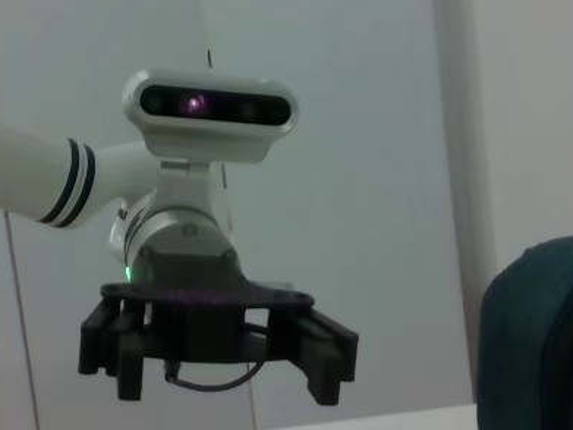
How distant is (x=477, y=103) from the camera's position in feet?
4.36

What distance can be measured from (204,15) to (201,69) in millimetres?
82

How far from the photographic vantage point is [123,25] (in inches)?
53.03

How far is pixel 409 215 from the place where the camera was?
4.534 feet

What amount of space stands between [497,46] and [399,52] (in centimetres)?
16.6

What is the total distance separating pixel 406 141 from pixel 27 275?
630 millimetres

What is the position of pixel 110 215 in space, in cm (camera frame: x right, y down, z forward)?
(-27.8, 0.0, 138.6)

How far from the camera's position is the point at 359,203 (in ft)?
4.54

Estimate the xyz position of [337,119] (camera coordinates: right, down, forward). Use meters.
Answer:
(0.079, -0.147, 1.370)

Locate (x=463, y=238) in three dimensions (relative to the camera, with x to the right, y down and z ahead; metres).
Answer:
(0.272, 0.036, 1.392)

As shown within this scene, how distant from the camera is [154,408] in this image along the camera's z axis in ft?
4.72

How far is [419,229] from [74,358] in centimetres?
58.7

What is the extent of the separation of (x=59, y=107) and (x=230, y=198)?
0.989 ft

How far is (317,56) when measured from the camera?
1.36 m

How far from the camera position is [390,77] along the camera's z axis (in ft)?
4.47

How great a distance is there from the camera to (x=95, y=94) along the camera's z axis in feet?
4.45

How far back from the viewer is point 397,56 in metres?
1.36

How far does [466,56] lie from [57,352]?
2.573 feet
